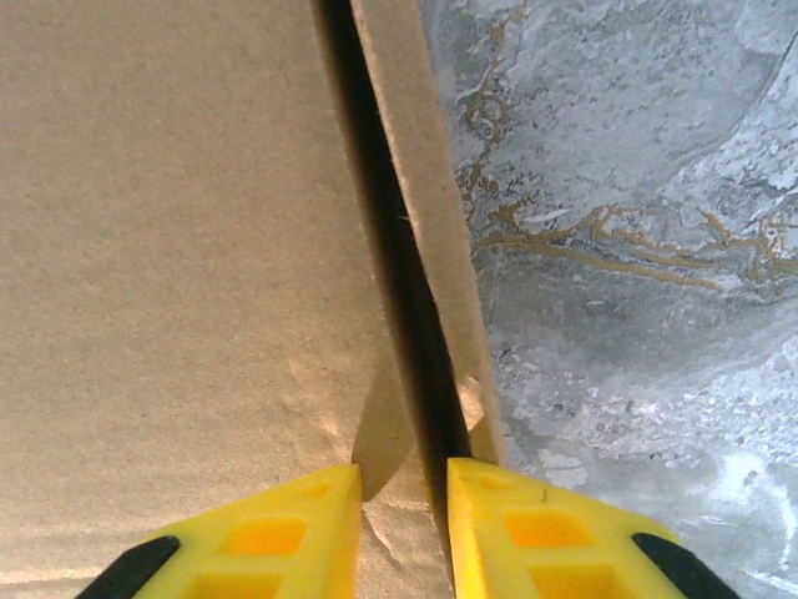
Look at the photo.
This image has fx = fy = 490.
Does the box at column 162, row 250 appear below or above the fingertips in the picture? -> Above.
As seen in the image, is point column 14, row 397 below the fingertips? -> No.
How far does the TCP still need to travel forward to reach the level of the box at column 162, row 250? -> 2.0 inches.
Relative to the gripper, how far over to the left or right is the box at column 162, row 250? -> Left by 2.5 inches.
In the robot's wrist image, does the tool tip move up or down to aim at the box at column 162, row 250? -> Up.
